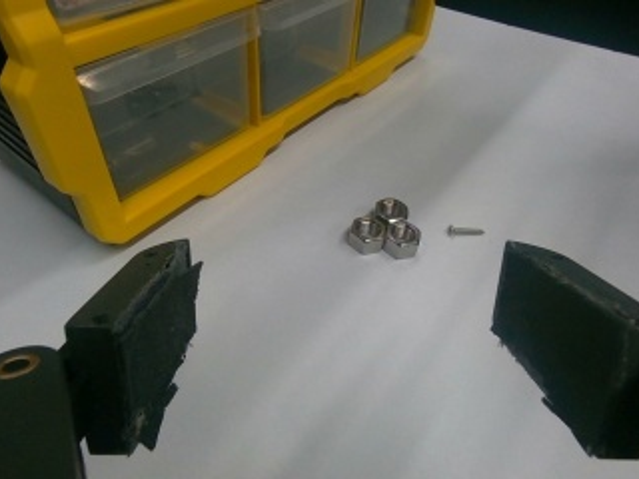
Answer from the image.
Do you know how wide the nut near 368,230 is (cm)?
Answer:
2.2 cm
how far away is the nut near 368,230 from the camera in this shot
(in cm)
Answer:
26.3 cm
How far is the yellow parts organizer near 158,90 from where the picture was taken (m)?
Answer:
0.235 m
